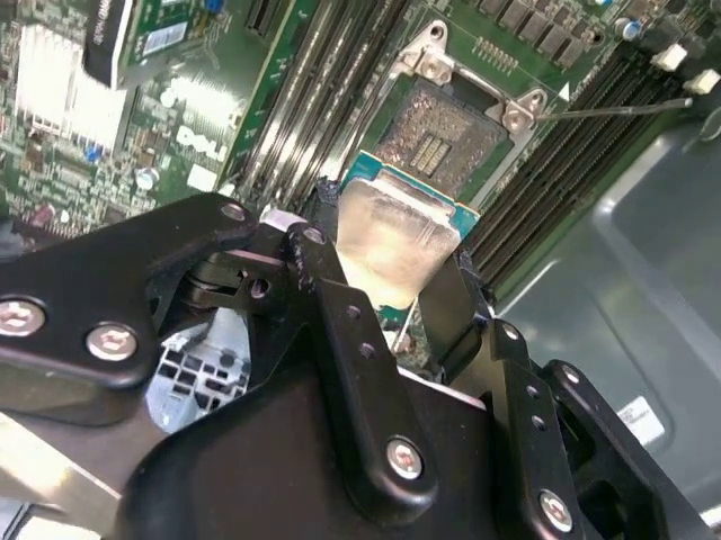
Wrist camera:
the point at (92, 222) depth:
25 cm
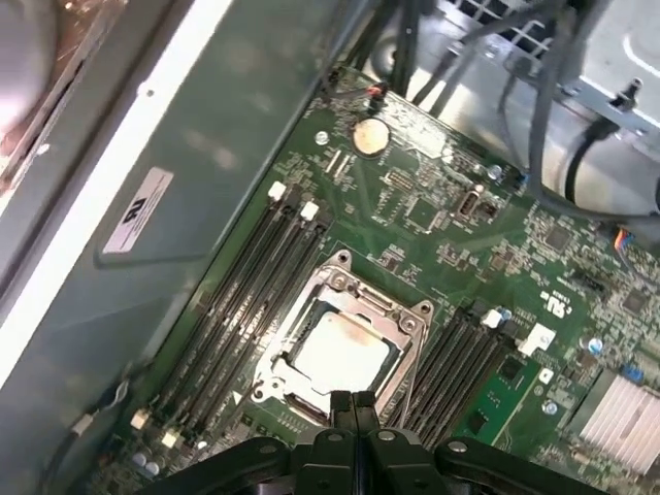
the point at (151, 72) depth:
9 cm
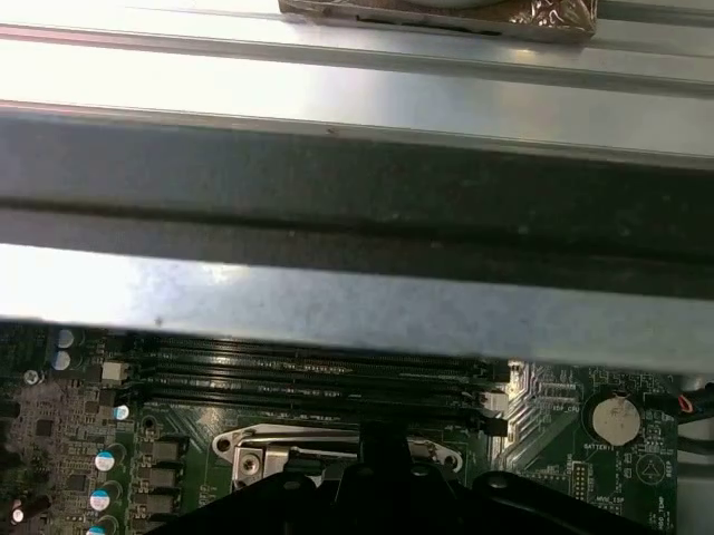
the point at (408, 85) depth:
22 cm
